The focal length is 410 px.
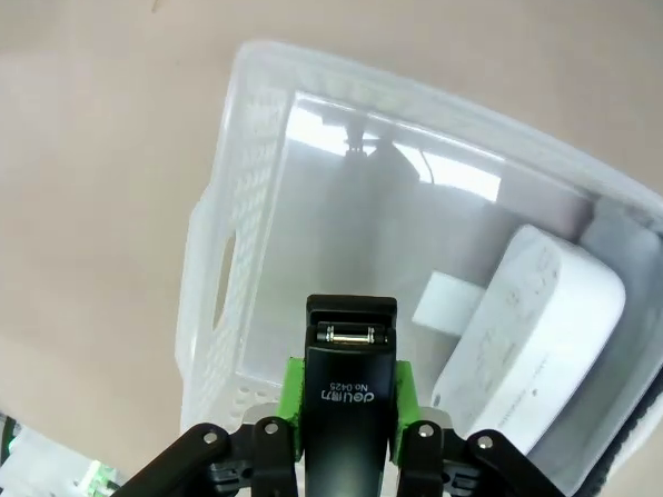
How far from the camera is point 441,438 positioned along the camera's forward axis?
0.096 metres

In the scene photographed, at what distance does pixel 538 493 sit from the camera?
75mm

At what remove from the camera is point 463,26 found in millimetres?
187

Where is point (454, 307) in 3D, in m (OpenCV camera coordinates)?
(0.074, 0.035, 0.233)

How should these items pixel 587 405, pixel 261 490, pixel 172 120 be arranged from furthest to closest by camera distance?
pixel 172 120, pixel 587 405, pixel 261 490

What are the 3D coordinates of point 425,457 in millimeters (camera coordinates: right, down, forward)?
(24, 51, 89)

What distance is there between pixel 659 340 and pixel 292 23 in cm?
24.4

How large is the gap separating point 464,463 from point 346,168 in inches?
6.40

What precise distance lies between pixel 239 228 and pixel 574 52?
22.1cm

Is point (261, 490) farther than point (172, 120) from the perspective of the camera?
No

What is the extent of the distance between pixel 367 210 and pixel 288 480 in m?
0.163

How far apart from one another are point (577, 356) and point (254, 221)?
0.622 ft

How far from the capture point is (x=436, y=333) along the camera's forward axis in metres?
0.240

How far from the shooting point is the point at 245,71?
20.8 cm

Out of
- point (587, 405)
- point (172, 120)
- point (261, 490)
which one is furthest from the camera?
point (172, 120)

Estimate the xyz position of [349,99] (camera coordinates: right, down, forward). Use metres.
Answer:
(0.010, -0.080, 0.207)

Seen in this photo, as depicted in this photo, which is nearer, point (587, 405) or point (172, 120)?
point (587, 405)

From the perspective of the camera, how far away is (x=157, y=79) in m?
0.213

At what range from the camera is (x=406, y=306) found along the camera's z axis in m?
0.237

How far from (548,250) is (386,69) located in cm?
12.3

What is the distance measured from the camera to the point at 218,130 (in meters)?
0.219

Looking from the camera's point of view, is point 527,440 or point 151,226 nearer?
point 527,440

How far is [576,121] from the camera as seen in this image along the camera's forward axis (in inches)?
7.60
